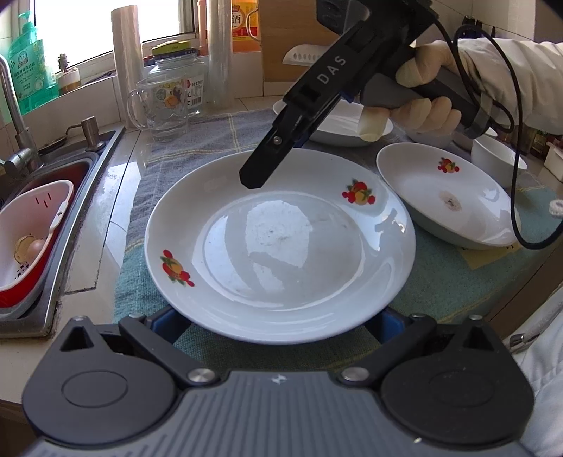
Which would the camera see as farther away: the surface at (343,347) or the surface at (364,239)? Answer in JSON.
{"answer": "surface at (364,239)"}
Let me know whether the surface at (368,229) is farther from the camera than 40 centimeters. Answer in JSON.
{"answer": false}
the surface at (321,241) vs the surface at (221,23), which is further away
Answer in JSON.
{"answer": "surface at (221,23)"}
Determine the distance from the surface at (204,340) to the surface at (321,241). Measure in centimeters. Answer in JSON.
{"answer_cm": 10.5}
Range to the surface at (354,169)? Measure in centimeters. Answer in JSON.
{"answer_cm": 20.6}
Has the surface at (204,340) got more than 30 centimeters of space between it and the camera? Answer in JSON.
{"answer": false}
